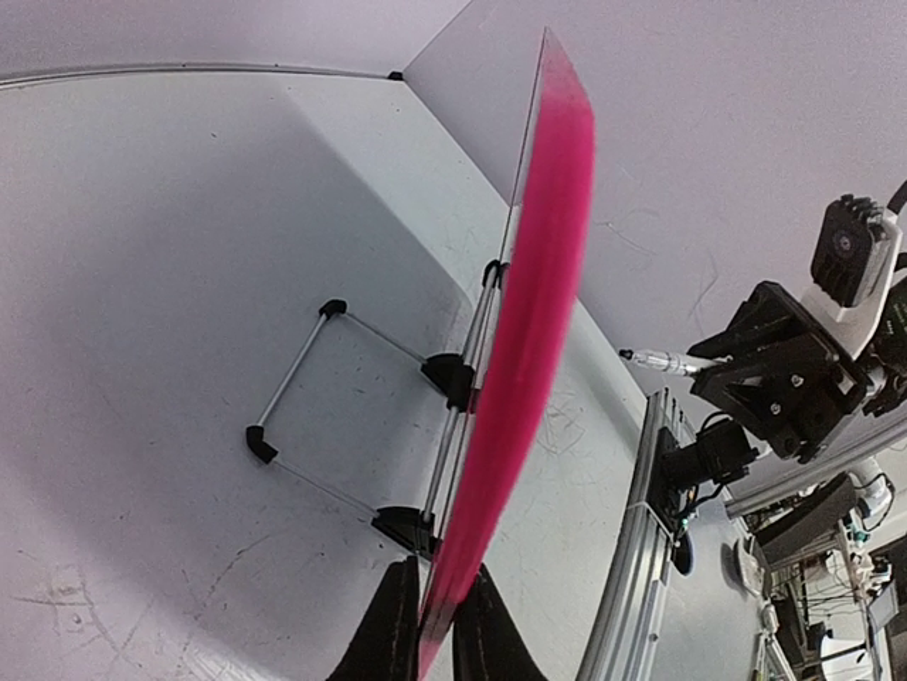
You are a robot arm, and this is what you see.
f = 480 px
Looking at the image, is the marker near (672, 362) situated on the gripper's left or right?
right
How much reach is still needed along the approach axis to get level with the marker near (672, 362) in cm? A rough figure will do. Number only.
12
